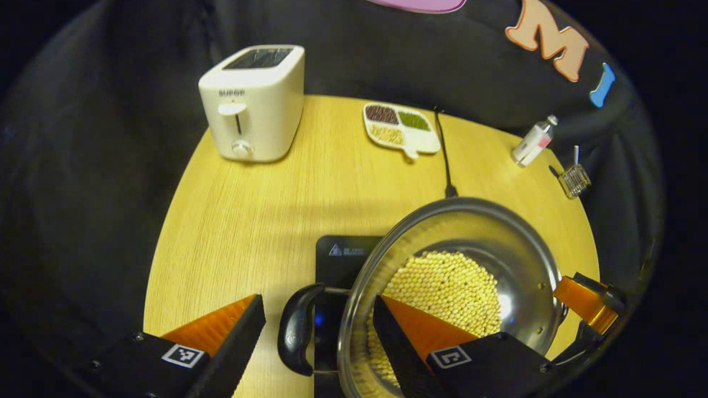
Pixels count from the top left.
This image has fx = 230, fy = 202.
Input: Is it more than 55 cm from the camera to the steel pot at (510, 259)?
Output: no
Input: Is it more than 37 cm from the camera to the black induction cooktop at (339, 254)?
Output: no
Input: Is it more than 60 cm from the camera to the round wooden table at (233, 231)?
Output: no
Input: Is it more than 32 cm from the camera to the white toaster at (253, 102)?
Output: no
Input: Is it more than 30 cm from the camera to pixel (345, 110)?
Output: yes
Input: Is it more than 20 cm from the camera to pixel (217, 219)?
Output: yes
